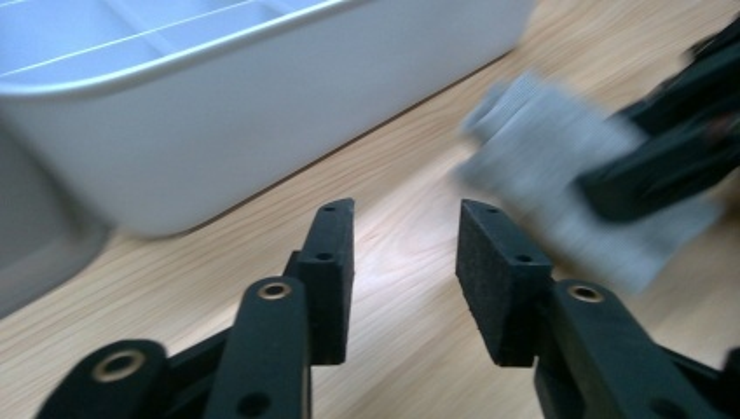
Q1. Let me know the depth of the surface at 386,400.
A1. 12.7 cm

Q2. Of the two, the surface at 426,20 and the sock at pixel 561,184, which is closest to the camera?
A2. The sock at pixel 561,184

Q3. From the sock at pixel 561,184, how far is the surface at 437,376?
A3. 8.1 cm

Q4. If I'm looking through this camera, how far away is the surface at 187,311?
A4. 14.7 cm

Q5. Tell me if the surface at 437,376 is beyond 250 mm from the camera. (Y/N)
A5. N

